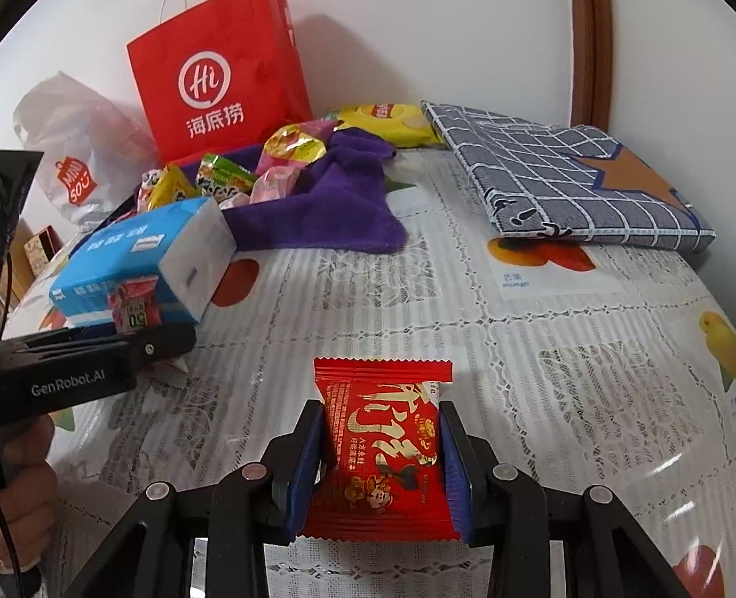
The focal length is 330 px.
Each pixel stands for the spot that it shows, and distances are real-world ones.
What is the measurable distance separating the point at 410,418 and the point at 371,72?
0.52 metres

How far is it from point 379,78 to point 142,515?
0.56 metres

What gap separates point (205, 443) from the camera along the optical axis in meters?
0.13

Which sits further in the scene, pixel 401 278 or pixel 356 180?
pixel 356 180

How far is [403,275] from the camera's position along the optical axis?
8.12 inches

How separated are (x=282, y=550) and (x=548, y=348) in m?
0.15

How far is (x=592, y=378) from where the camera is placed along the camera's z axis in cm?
13.2

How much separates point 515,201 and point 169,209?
0.25 m

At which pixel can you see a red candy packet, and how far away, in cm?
(381, 443), 9.4 cm

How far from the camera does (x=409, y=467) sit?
88 millimetres

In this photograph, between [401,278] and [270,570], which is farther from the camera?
[401,278]

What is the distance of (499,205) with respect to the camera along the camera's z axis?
0.698 ft

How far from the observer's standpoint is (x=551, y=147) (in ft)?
1.14

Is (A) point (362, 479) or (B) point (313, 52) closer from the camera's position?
(A) point (362, 479)

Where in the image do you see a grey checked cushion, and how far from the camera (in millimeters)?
(576,176), 268 millimeters

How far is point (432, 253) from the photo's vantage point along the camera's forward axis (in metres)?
0.22

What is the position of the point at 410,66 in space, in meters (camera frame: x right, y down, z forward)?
(0.062, -0.368, 0.420)

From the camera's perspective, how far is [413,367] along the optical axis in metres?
0.12

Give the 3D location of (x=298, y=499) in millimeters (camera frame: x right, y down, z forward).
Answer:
(-18, 48, 68)
